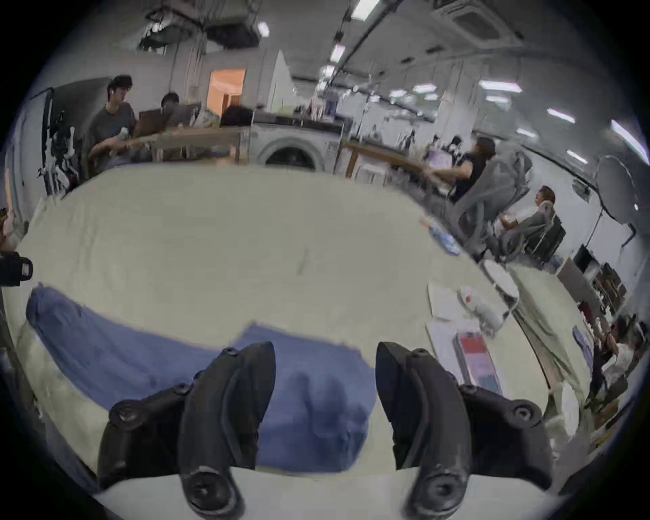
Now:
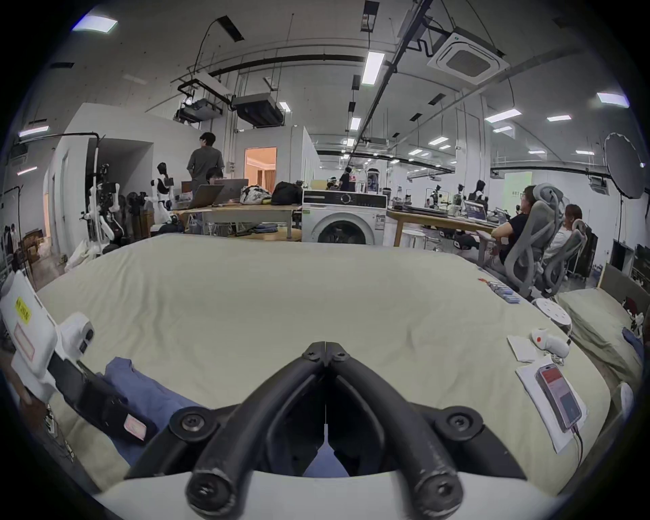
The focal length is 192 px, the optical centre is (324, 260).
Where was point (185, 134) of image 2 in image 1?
[148, 62]
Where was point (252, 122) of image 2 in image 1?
[223, 44]
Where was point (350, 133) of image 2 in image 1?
[331, 62]
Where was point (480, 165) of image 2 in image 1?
[462, 122]
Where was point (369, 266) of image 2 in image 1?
[299, 190]
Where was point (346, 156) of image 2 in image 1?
[323, 86]
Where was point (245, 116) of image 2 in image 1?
[215, 39]
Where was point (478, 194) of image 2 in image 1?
[452, 148]
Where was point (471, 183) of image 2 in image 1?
[448, 137]
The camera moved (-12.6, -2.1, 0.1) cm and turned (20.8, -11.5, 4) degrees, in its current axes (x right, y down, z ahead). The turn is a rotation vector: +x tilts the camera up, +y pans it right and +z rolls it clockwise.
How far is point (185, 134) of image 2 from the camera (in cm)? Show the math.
In image 1: (148, 62)
Lens distortion: too large to triangulate
Estimated depth ≈ 381.2 cm
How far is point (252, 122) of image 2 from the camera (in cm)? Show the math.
In image 1: (223, 44)
Lens distortion: too large to triangulate
Estimated depth ≈ 460.0 cm
